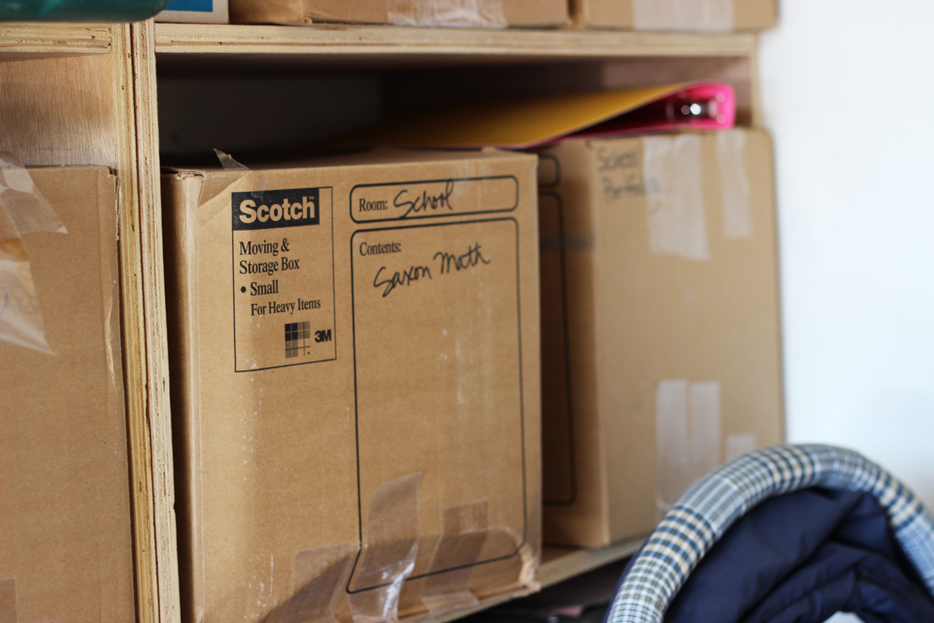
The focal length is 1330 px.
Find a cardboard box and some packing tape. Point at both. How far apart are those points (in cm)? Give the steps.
Cardboard box: at (654, 323), depth ≈ 100.2 cm
Packing tape: at (685, 437), depth ≈ 102.6 cm
Difference in the image plane ≈ 9.2 cm
Depth difference = 102.6 - 100.2 = 2.4 cm
Distance = √(difference in the image plane² + depth difference²) = √(9.2² + 2.4²) = 9.5 cm
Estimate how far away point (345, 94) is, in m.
1.312
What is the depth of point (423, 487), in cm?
86.7
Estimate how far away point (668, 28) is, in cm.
100.7
